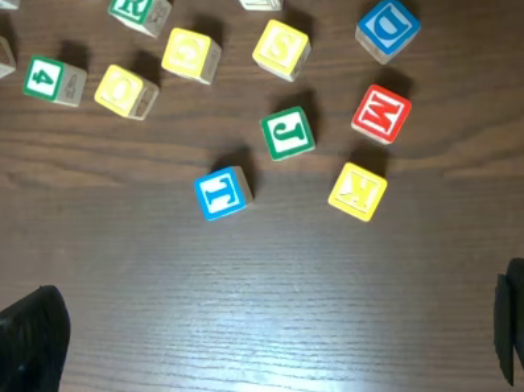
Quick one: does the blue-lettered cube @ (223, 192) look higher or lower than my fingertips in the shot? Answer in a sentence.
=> In the shot, the blue-lettered cube @ (223, 192) appears higher than the fingertips.
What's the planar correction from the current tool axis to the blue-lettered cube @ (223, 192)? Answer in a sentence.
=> It's 3.3 centimeters to the left and 7.7 centimeters down in the gripper's frame.
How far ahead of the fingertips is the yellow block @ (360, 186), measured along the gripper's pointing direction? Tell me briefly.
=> I'd say 17.6 centimeters.
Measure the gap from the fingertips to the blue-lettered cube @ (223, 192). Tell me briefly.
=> The gap is 20.4 centimeters.
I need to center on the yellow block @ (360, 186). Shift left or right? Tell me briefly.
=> Right!
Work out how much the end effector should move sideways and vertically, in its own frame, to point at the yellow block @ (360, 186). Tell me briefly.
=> You'd move 5.8 centimeters to the right and 6.6 centimeters down.
